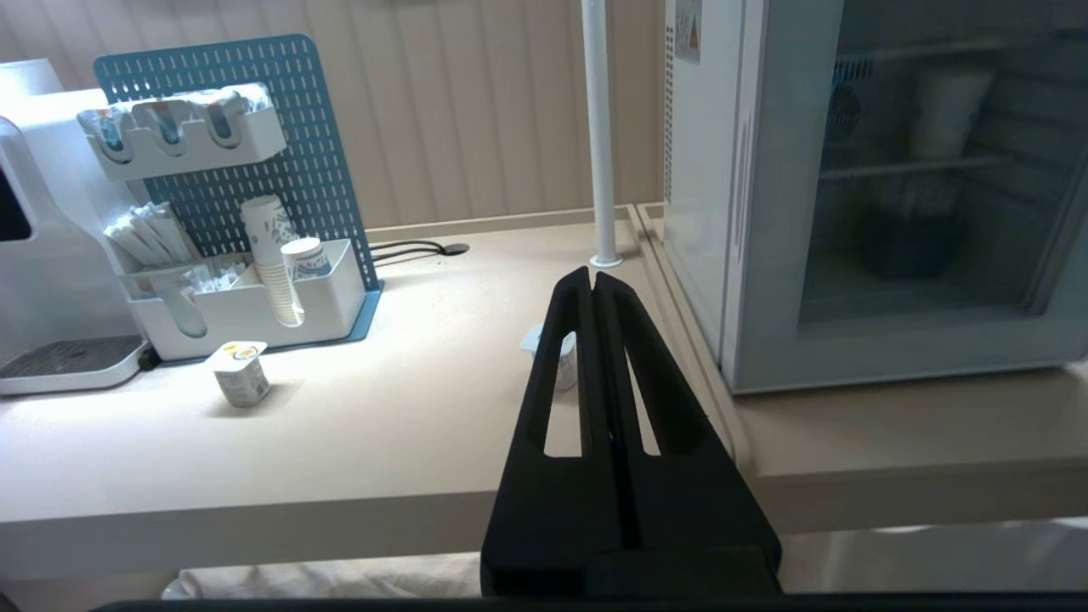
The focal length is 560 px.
<question>If this photo were flipped top to bottom, which half would the cup appear in, right or left?
(1) left (2) right</question>
<answer>1</answer>
<question>If something struck the cup on its right as seen in the photo, would the cup move toward the edge or the middle of the frame?
(1) the middle (2) the edge</question>
<answer>2</answer>
